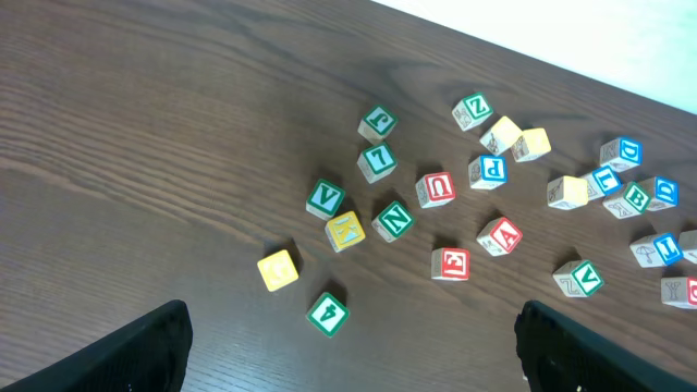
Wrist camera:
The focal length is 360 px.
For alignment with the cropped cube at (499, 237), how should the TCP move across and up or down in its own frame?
Right: 15.7 cm, then down: 13.2 cm
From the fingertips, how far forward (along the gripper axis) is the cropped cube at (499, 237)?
24.6 cm
